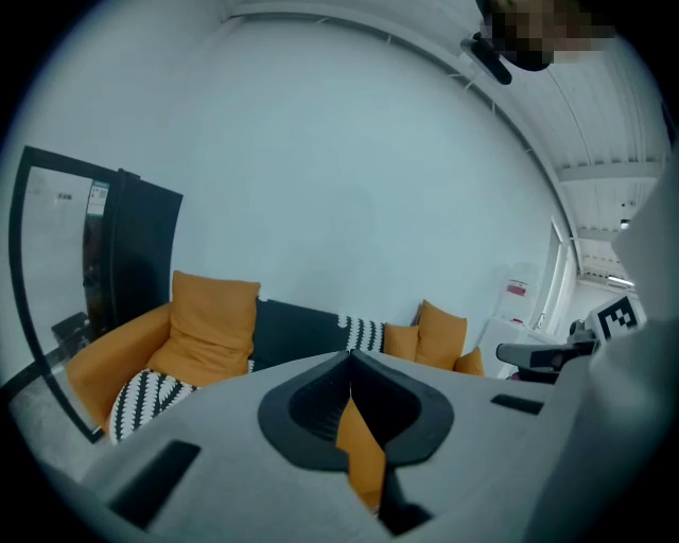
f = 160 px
### Compute the depth of pixel (303,338) in camera coordinates. Report lengths in cm. Number only.
68.4

### Compute the depth of pixel (249,217) in camera coordinates. Report lengths in cm. Number only.
64.3

### Compute the depth of pixel (312,296) in camera coordinates. Report lengths in cm. Number only.
75.0

### Compute the depth of pixel (403,325) in camera coordinates. Report lengths in cm. Number only.
86.9

